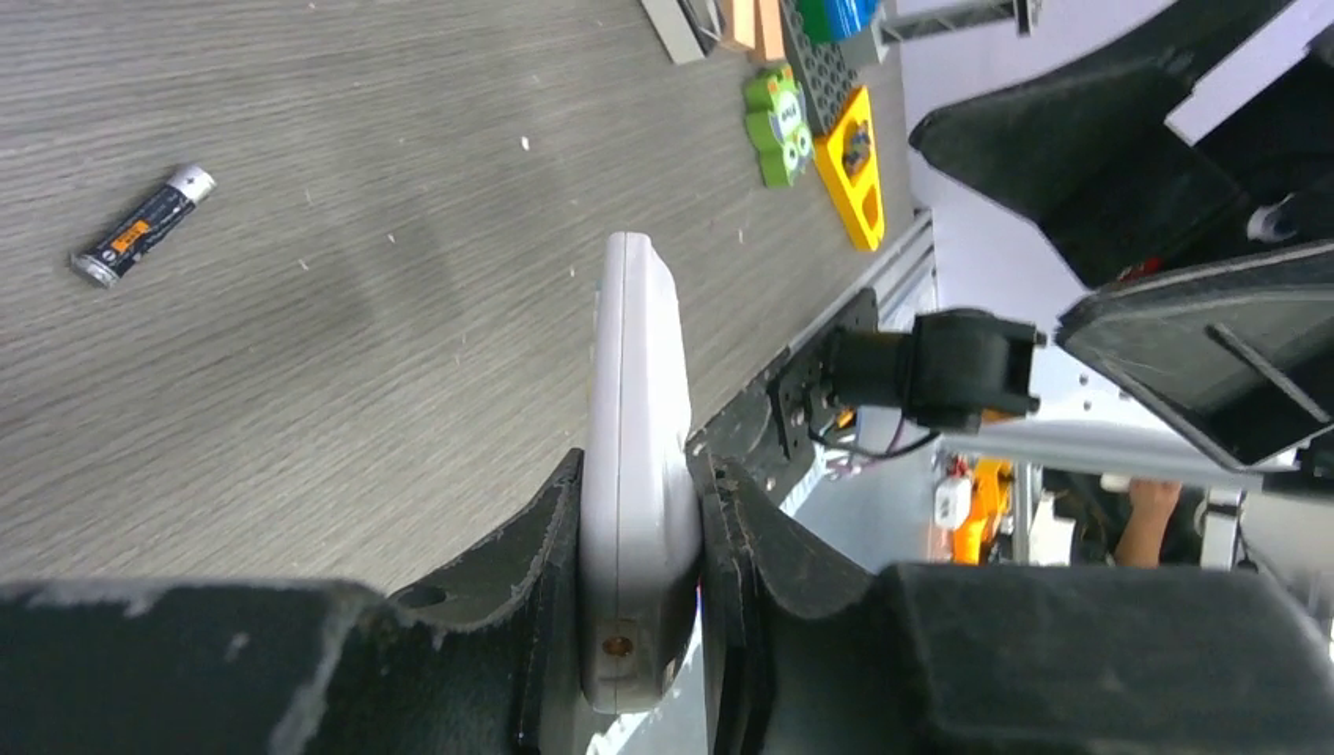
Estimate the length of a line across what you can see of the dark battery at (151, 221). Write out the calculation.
Real span ≈ 4.1 cm
Opposite edges: (86, 275), (208, 176)
Span in pixels = √((208 - 86)² + (275 - 176)²) = 157 px
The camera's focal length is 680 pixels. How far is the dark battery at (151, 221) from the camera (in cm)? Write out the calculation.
Depth = focal length · real span / span in pixels = 680 · 4.1 / 157 = 17.8 cm
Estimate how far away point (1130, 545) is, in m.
1.40
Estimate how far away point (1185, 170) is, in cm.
21.6
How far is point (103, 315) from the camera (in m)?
0.18
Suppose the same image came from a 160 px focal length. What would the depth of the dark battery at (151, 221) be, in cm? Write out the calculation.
Depth = focal length · real span / span in pixels = 160 · 4.1 / 157 = 4.2 cm
